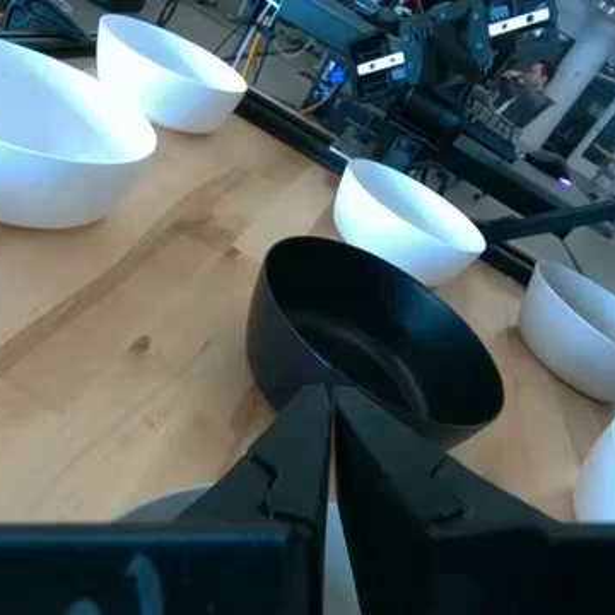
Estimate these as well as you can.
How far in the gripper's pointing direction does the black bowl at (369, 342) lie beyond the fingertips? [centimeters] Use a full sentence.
Looking down the gripper's axis, the fingertips are behind the black bowl at (369, 342) by 27 cm.

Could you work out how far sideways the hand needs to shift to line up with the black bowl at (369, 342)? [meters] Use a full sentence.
The lateral move that lines the hand up with the black bowl at (369, 342) is 0.05 m right.

